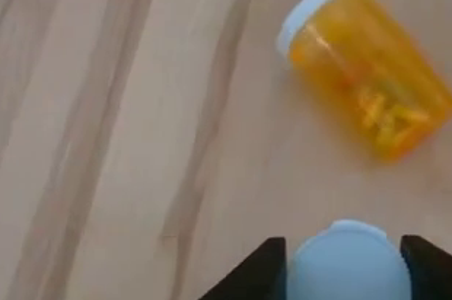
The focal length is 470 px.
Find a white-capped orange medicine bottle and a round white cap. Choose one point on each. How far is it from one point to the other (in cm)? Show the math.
White-capped orange medicine bottle: at (346, 45), depth ~ 17.7 cm
Round white cap: at (349, 296), depth ~ 9.5 cm
Offset across the image ~ 7.4 cm
Depth offset = 17.7 - 9.5 = 8.2 cm
Total distance = sqrt(offset across the image**2 + depth offset**2) = sqrt(7.4**2 + 8.2**2) = 11.0 cm
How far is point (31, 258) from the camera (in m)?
0.20
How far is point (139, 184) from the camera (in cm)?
20.6
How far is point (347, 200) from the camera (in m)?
0.20
